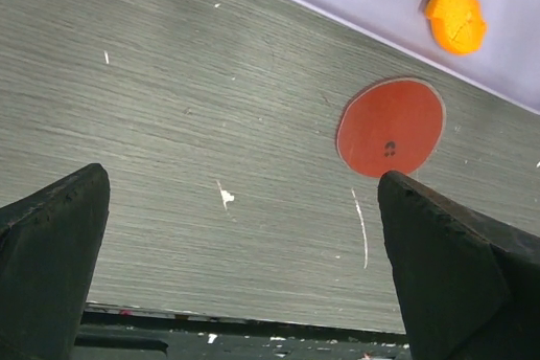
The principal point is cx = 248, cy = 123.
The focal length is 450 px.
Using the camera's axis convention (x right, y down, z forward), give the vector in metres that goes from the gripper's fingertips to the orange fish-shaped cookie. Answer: (0.133, -0.088, 0.136)
